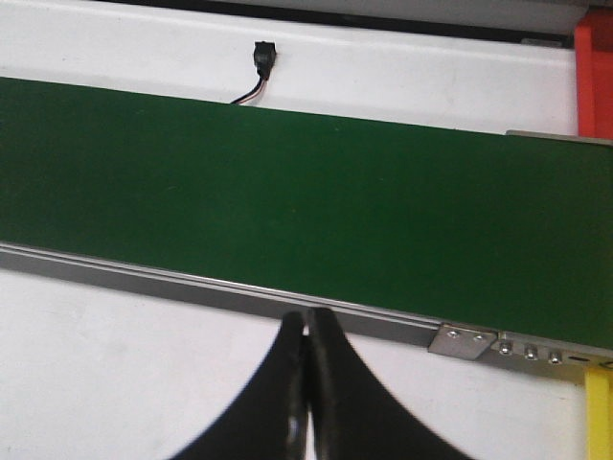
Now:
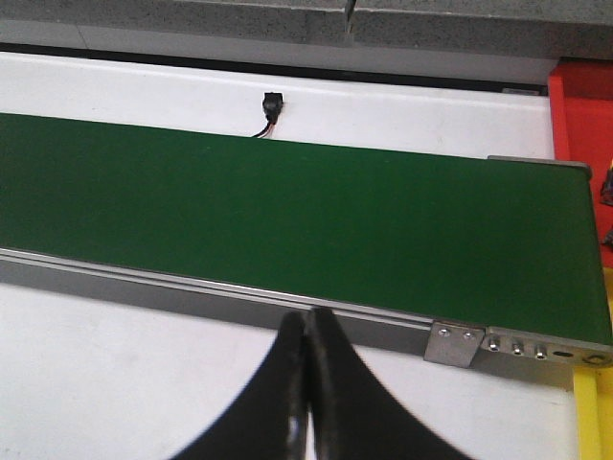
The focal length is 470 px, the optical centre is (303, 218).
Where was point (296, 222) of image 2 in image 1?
[293, 209]
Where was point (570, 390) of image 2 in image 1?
[579, 385]
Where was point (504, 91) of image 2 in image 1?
[523, 42]
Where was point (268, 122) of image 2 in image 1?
[260, 78]
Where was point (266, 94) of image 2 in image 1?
[257, 44]
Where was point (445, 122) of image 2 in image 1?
[457, 78]
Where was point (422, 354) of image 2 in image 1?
[427, 346]
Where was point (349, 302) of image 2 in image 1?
[352, 303]
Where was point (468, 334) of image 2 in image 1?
[479, 337]
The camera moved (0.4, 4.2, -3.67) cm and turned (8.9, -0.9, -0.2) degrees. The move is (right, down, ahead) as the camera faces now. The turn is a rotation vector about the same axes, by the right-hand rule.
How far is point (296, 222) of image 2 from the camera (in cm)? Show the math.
Same point in image 1: (293, 209)
Lens distortion: small
With the camera's turn undone = (293, 209) rotated by (-8.9, 0.9, 0.2) degrees = (300, 282)
Shift in y = 282 - 222 = 60 px
Pixels from centre = 282 - 218 = 64 px
Depth = (focal length · move down - pixels from centre · move ahead) / shift = (470 · 4.2 - 64 · (-3.67)) / 60 = (1974 - (-234.88)) / 60 = 2208.88 / 60 = 36.8 cm
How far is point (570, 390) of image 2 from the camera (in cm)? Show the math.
Same point in image 1: (579, 385)
Lens distortion: small
With the camera's turn undone = (579, 385) rotated by (-8.9, 0.9, 0.2) degrees = (609, 476)
Shift in y = 476 - 390 = 86 px
Pixels from centre = 476 - 218 = 258 px
Depth = (focal length · move down - pixels from centre · move ahead) / shift = (470 · 4.2 - 258 · (-3.67)) / 86 = (1974 - (-946.86)) / 86 = 2920.86 / 86 = 34.0 cm
